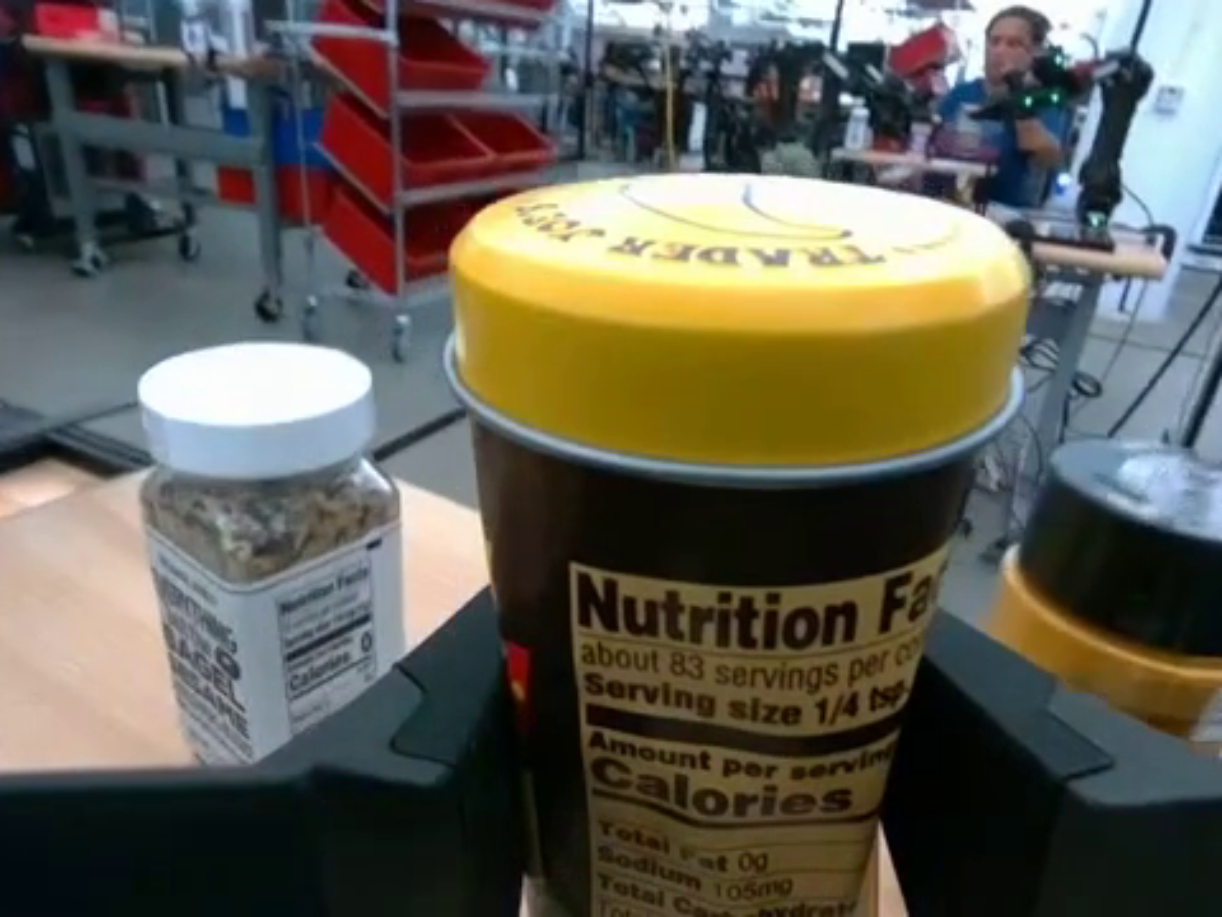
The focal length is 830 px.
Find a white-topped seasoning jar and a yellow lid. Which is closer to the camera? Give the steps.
White-topped seasoning jar: pixel (271, 500), depth ~ 16.5 cm
Yellow lid: pixel (716, 319), depth ~ 5.1 cm
Comparison: 5.1 < 16.5
Closer: yellow lid
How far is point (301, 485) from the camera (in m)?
0.168
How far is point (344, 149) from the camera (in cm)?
286.9
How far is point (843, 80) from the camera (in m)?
2.314
